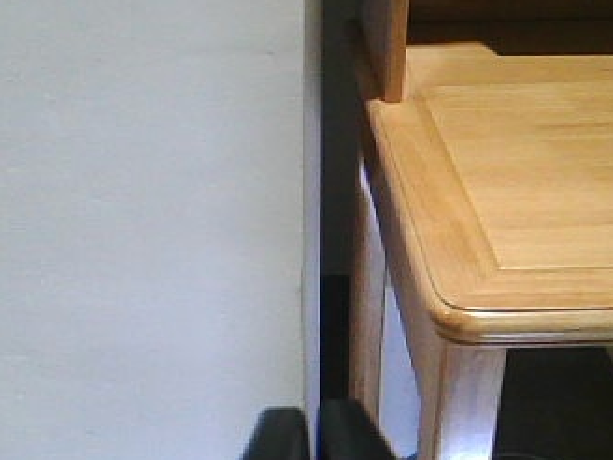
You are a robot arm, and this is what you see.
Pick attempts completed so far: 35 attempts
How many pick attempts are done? 35 pick attempts have been completed.
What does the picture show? A pale, flat surface like a wall fills the left side, with a glossy light-brown wooden piece of furniture on the right and dark gripper tips at the bottom.
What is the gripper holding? Nothing that can be seen.
Compare the depth of the spot at pixel (423, 373) and the spot at pixel (66, 268). Which is farther? spot at pixel (66, 268)
Please tell me the depth of the white wall at pixel (10, 201) as seen from the camera. Answer in cm. 75.9
how far between the spot at pixel (66, 268) and the white wall at pixel (10, 201)
Answer in cm. 7.6
